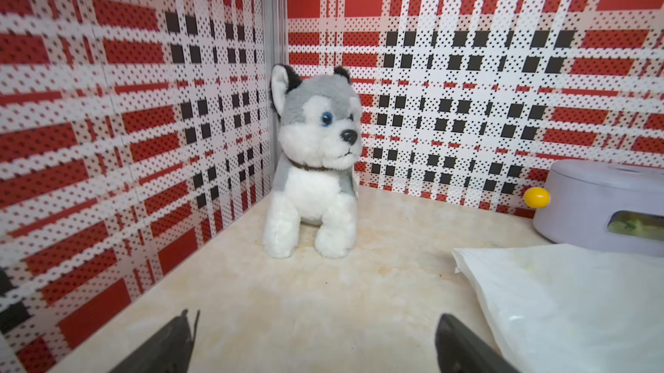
**Question:** From the camera, how far is the thin translucent white plastic bag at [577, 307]? [centimetres]
**Answer:** 24.1 cm

**Question:** Lateral offset, tool tip to the thin translucent white plastic bag? [centimetres]
**Answer:** Right 25.1 cm

